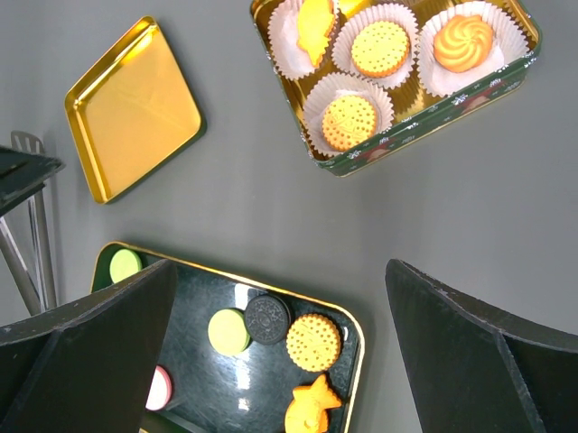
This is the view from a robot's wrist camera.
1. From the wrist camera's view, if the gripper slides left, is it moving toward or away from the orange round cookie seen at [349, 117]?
away from
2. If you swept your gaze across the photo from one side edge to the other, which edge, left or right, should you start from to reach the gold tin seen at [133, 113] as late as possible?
right
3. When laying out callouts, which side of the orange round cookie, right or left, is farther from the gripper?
right
